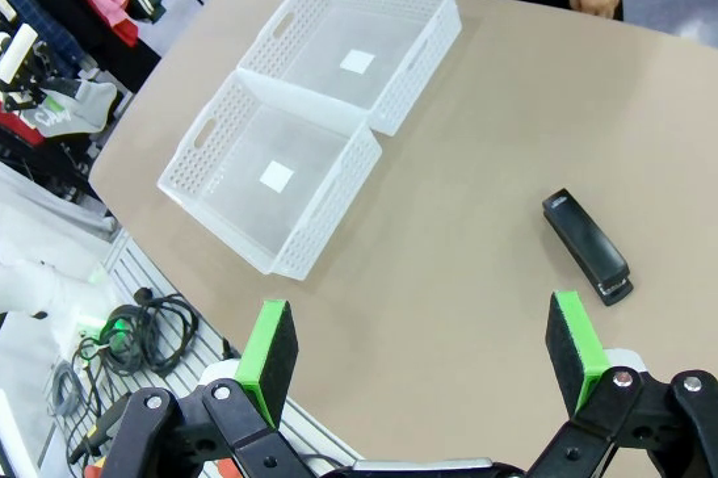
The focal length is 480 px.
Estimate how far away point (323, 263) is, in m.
0.563
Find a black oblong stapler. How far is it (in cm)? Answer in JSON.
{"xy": [604, 267], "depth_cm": 38.4}
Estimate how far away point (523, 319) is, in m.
0.446
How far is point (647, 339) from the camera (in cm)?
39.1
